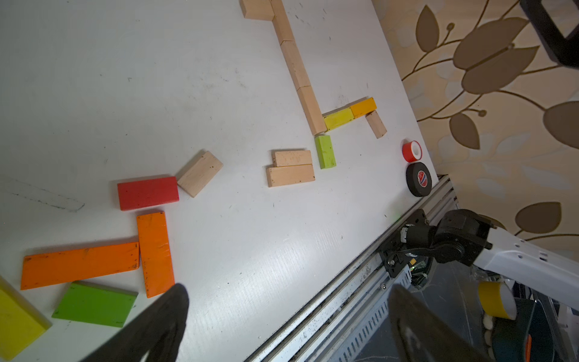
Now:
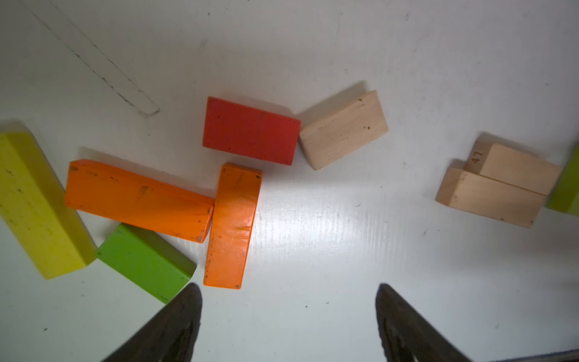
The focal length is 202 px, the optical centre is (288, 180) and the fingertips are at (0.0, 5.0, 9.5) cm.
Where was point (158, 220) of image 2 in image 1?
[101, 267]
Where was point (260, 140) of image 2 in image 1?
[155, 193]
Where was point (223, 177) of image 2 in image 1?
[140, 222]
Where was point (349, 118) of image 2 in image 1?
[200, 166]
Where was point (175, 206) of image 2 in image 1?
[111, 252]
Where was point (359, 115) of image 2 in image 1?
[205, 163]
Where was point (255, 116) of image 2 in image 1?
[148, 183]
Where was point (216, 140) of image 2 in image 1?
[128, 204]
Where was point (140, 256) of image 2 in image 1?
[92, 299]
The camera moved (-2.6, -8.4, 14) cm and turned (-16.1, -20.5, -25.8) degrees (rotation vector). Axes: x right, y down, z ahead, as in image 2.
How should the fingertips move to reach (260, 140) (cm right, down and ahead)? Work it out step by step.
In image 1: (155, 193)
Lens distortion: small, but non-square pixels can throw off triangulation
Estimated depth: about 13.2 cm
Right of the camera = (x - centre x) * depth / focal length = (260 - 288) * 13.2 / 202 = -1.8 cm
Down from the camera = (y - centre y) * depth / focal length = (140 - 180) * 13.2 / 202 = -2.6 cm
From the fingertips = (right, down, depth) - fingertips = (-1.8, -2.6, 13.2) - (0.0, 5.0, 9.5) = (-1.8, -7.6, 3.7) cm
Between the fingers? no
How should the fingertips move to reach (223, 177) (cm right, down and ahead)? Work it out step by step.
In image 1: (140, 222)
Lens distortion: small, but non-square pixels can throw off triangulation
Estimated depth: about 13.6 cm
Right of the camera = (x - centre x) * depth / focal length = (223 - 288) * 13.6 / 202 = -4.4 cm
Down from the camera = (y - centre y) * depth / focal length = (177 - 180) * 13.6 / 202 = -0.2 cm
From the fingertips = (right, down, depth) - fingertips = (-4.4, -0.2, 13.6) - (0.0, 5.0, 9.5) = (-4.4, -5.2, 4.1) cm
Between the fingers? no
